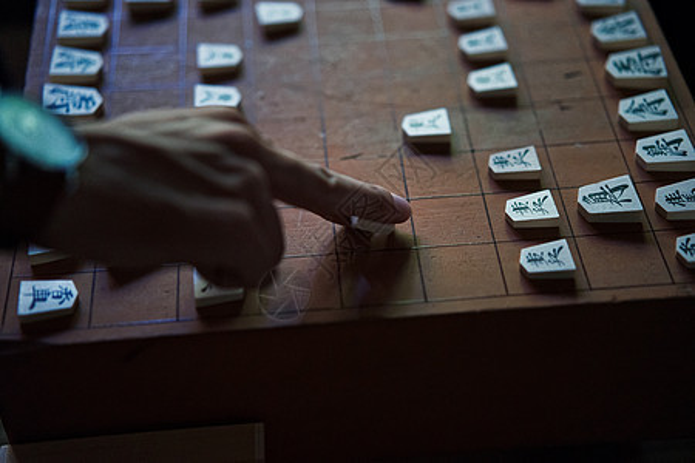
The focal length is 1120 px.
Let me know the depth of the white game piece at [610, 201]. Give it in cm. The depth is 50 centimetres.
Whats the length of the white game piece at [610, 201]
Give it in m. around 0.03 metres
